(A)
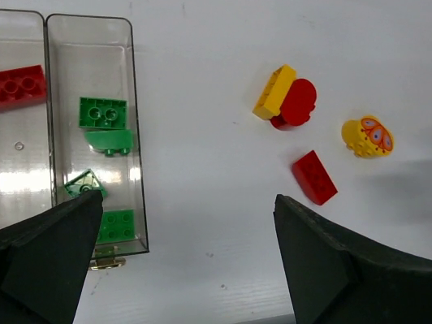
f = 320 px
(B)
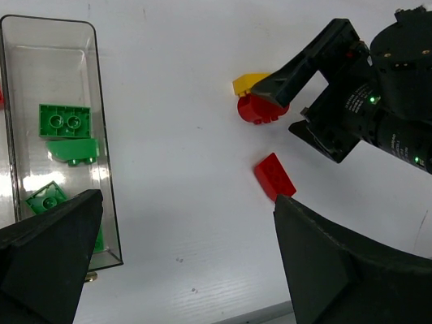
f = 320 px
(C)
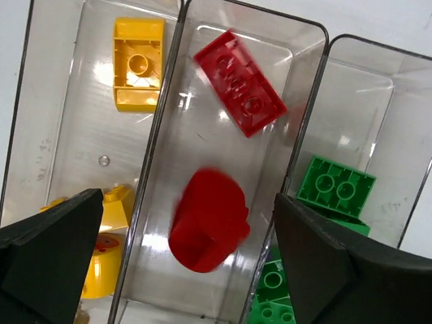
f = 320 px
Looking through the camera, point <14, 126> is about seven inches away.
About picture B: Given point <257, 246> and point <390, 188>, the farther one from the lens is point <390, 188>.
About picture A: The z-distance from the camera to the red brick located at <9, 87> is twelve inches.
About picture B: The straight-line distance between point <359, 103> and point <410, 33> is three inches.
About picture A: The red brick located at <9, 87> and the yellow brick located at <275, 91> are eleven inches apart.
